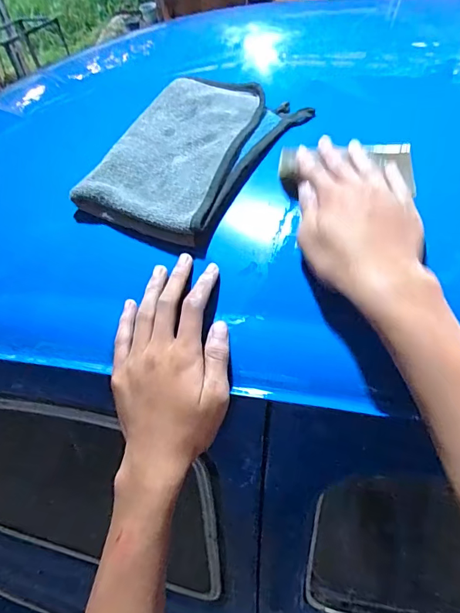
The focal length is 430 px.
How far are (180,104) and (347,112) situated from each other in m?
0.239

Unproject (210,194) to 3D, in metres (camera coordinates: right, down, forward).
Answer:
(-0.017, -0.099, 0.377)

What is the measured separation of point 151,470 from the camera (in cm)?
31.0

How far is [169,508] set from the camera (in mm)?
308

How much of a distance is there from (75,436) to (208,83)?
888 mm

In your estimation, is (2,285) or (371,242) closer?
(371,242)

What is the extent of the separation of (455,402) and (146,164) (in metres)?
0.328

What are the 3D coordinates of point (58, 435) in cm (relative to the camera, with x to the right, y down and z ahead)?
(-41.2, 30.9, 102.3)

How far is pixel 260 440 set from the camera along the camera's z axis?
0.360 m

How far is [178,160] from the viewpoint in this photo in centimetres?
40.5

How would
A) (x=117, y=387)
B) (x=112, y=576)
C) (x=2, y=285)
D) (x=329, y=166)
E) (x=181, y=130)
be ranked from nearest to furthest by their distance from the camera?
(x=112, y=576)
(x=117, y=387)
(x=329, y=166)
(x=181, y=130)
(x=2, y=285)

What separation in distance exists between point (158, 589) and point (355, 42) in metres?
0.995

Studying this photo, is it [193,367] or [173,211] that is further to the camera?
[173,211]

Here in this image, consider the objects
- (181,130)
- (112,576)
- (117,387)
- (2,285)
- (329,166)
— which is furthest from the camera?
(2,285)

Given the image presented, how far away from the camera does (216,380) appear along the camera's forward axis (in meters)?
0.325

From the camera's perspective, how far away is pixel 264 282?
0.362 m

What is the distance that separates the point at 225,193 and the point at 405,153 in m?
0.163

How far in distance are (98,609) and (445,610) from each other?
454 millimetres

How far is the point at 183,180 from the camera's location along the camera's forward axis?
0.392m

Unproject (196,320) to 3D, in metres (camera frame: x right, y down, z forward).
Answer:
(-0.026, 0.011, 0.340)

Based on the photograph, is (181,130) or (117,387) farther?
(181,130)

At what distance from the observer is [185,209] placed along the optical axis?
372 millimetres

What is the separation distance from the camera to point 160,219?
1.212ft
